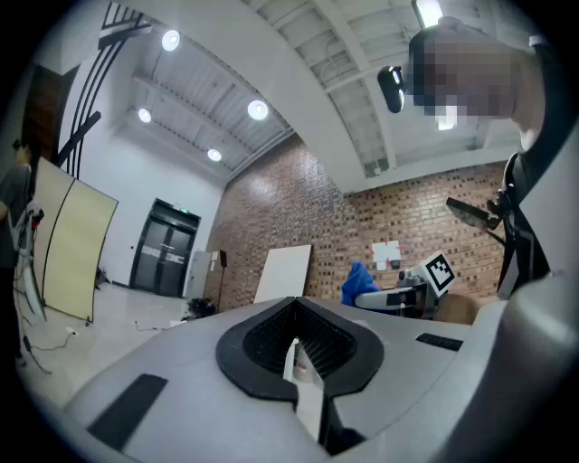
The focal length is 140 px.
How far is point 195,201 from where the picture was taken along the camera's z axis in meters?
4.76

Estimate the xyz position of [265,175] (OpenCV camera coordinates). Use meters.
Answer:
(-0.781, -1.543, 3.708)

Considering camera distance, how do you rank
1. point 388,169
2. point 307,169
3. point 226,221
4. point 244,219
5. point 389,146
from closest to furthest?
point 389,146 < point 388,169 < point 307,169 < point 244,219 < point 226,221

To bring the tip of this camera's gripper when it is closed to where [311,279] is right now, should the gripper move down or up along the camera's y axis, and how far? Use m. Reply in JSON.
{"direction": "down", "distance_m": 0.628}

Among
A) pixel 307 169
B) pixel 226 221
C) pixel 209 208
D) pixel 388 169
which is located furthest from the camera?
pixel 209 208

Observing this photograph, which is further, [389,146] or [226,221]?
[226,221]

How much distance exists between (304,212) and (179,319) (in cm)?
347.4

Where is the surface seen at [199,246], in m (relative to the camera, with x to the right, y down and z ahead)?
(-3.610, 0.637, 4.681)

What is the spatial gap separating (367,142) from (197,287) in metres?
5.48

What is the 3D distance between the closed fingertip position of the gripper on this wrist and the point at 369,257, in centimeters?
161.0

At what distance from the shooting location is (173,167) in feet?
13.23

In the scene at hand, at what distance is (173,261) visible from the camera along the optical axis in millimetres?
3905

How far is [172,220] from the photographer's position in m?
4.05

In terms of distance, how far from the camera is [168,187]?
154.55 inches

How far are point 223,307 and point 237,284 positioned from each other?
0.83 meters

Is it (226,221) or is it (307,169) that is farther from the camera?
(226,221)

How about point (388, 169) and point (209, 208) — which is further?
point (209, 208)

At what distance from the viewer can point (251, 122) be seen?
12.634 ft

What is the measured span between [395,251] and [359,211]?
690 mm

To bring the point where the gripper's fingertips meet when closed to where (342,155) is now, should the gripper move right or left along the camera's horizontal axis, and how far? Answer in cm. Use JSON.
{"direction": "right", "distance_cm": 52.9}

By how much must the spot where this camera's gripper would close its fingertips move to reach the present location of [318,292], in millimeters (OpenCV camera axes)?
(327, 758, 1558)

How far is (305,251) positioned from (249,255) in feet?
4.79

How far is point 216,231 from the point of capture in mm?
4591

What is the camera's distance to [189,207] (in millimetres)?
4537

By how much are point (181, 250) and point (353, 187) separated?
5665mm

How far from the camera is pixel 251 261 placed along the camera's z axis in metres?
2.75

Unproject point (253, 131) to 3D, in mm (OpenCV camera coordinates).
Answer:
(-1400, -3521, 4180)
